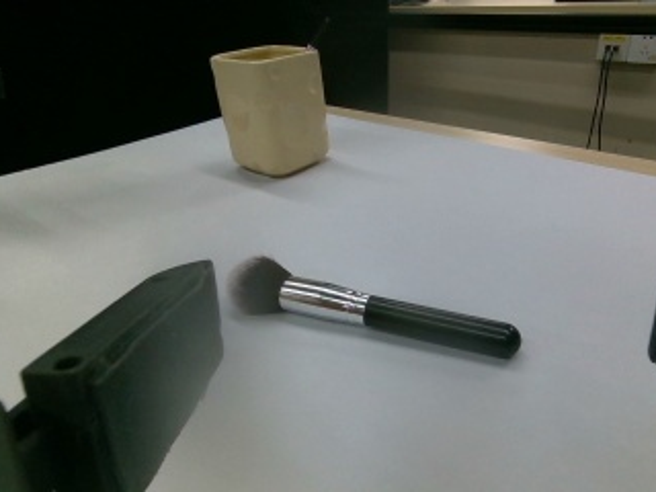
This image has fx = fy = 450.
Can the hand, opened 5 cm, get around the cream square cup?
no
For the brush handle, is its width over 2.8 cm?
no
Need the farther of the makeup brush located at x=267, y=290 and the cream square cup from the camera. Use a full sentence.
Of the makeup brush located at x=267, y=290 and the cream square cup, the more remote from the camera is the cream square cup.
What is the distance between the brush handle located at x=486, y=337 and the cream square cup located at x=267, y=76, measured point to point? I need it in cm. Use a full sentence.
The segment joining the brush handle located at x=486, y=337 and the cream square cup located at x=267, y=76 has a length of 29.7 cm.
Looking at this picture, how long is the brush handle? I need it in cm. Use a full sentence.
Measured along its longest side, the brush handle is about 8.0 cm.
